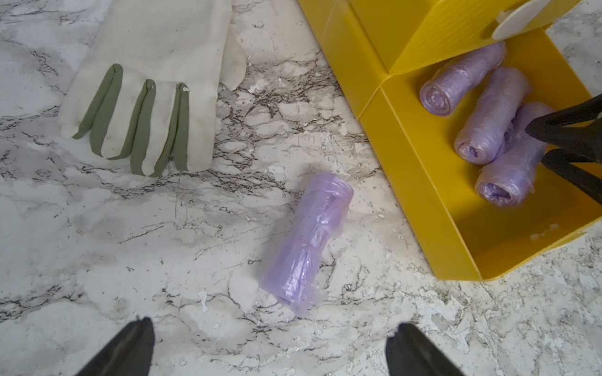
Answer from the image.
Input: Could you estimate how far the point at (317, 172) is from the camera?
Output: 12.0 inches
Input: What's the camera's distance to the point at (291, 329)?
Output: 10.5 inches
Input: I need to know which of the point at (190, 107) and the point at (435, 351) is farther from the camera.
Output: The point at (190, 107)
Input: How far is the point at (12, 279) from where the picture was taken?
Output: 9.3 inches
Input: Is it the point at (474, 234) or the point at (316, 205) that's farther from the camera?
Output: The point at (474, 234)
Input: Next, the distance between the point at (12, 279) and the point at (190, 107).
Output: 7.8 inches
